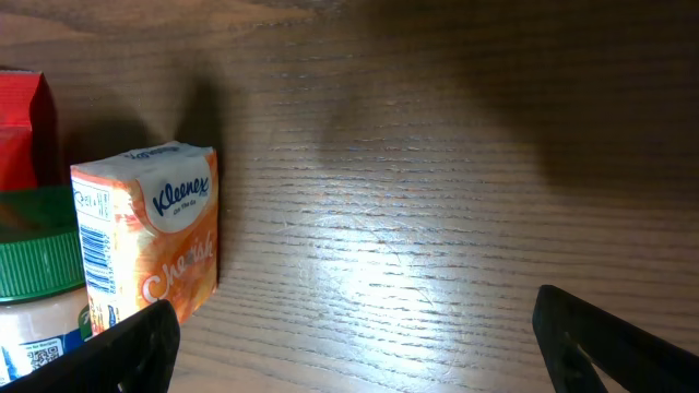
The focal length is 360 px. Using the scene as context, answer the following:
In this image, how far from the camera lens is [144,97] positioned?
0.516 ft

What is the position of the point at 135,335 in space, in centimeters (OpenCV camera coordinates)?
(-4.7, 3.1, 7.8)

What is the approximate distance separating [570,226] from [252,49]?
0.14m

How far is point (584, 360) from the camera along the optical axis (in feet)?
0.27

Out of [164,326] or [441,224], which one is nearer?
[164,326]

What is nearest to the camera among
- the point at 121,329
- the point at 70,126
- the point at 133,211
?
the point at 121,329

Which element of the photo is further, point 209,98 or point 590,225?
point 209,98

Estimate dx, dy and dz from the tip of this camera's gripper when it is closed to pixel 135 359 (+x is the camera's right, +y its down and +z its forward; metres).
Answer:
(-0.047, 0.002, -0.017)

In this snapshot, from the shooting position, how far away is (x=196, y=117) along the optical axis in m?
0.15

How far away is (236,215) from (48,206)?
0.262ft

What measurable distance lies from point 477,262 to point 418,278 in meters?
0.03

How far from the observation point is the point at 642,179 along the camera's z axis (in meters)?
0.12

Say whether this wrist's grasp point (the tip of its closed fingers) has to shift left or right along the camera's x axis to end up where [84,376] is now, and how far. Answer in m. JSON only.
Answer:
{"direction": "left", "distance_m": 0.048}

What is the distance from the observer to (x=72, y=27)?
15.6cm

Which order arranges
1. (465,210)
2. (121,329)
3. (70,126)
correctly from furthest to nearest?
(70,126) → (465,210) → (121,329)

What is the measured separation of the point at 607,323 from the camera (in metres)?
0.07

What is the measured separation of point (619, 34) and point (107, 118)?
20.6 cm

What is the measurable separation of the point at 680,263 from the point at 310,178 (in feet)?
0.45

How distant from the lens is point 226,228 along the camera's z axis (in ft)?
0.55

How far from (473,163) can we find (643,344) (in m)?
0.08

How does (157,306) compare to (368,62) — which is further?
(368,62)

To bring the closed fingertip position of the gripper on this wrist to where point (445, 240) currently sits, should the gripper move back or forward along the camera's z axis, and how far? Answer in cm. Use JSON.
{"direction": "forward", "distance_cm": 4.7}

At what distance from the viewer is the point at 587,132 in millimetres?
119

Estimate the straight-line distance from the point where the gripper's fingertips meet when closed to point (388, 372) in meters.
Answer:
0.09

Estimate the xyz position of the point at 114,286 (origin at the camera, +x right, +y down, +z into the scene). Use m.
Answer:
(-0.081, 0.032, 0.123)

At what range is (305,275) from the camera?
164 mm

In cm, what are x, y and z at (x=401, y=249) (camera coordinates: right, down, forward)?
(2.3, 2.3, 14.8)
